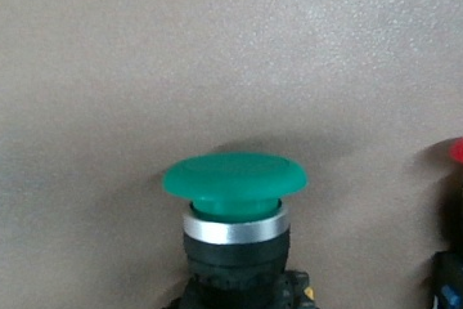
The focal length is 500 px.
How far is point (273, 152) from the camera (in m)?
0.149
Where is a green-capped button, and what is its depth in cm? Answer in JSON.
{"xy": [234, 188], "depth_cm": 12.1}
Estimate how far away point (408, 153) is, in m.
0.151
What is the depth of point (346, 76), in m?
0.147
